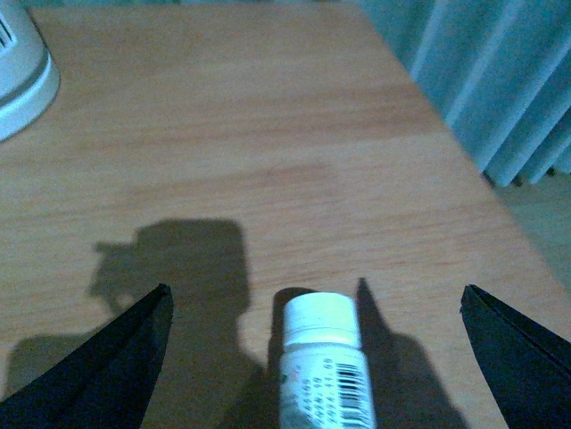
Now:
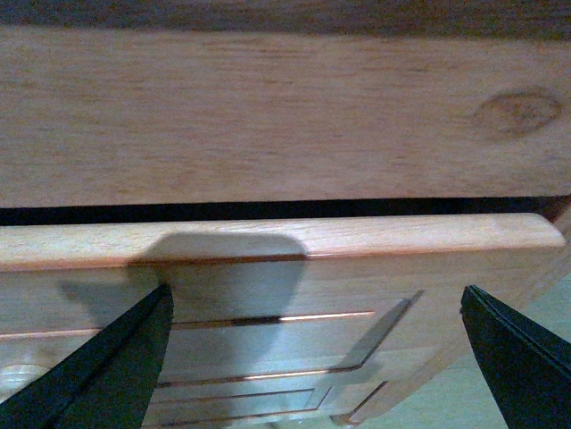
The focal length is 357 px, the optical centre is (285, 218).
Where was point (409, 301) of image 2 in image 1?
out of view
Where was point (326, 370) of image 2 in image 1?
out of view
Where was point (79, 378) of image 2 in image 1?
on the gripper
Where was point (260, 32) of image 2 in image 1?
out of view
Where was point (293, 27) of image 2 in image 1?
out of view
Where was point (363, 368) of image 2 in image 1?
out of view
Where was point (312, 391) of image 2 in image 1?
out of view
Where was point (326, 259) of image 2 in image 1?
out of view
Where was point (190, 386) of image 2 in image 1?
out of view
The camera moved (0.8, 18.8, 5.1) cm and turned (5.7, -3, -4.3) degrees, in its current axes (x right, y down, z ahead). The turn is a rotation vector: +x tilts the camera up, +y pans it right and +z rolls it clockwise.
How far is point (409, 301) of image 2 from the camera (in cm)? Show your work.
Same point in image 1: out of view, so can't triangulate
Depth ≈ 12.3 cm
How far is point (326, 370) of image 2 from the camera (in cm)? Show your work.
Same point in image 1: out of view, so can't triangulate
Depth ≈ 17.1 cm
